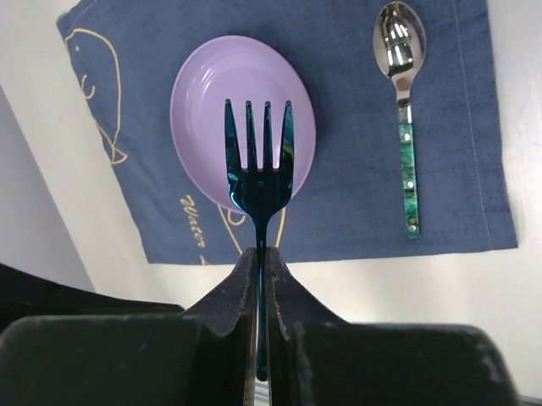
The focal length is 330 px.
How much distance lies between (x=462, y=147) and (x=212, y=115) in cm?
27.8

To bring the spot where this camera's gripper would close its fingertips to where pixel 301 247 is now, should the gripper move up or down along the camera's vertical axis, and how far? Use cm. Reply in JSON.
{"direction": "down", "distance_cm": 3.2}

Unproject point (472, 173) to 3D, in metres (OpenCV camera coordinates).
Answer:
(0.176, -0.028, 0.288)

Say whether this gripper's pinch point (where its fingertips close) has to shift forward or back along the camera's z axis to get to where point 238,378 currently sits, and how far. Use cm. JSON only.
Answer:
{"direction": "back", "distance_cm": 9.2}

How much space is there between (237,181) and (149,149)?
40.0 centimetres

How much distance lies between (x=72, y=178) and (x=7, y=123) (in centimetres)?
24.5

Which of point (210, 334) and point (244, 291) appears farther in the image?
point (244, 291)

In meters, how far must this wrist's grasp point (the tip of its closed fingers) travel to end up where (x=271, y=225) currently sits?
0.28

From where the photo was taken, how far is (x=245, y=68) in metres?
0.36

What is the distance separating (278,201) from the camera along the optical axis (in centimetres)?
14.3

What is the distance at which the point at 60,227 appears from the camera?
0.79 metres

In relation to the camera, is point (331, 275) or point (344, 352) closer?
point (344, 352)

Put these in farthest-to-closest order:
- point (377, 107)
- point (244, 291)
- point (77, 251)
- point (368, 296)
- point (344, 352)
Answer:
1. point (77, 251)
2. point (368, 296)
3. point (377, 107)
4. point (244, 291)
5. point (344, 352)

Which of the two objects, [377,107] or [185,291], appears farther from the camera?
[185,291]

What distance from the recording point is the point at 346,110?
1.069 ft

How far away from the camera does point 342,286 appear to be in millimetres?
408

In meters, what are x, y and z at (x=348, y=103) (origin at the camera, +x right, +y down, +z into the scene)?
(0.076, -0.100, 0.323)

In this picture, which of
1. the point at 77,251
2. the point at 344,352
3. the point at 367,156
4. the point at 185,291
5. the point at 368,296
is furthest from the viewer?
the point at 77,251

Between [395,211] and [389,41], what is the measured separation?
16.0cm

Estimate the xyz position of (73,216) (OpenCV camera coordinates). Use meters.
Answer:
(-0.421, 0.024, 0.700)

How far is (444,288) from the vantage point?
343mm

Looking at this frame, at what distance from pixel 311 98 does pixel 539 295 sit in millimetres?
283

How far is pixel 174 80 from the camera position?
427mm

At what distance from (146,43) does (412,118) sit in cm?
34.5

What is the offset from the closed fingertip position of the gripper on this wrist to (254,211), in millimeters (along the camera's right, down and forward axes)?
(-3, -18, -7)

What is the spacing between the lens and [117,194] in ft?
1.92

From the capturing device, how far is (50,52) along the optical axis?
1.784 feet
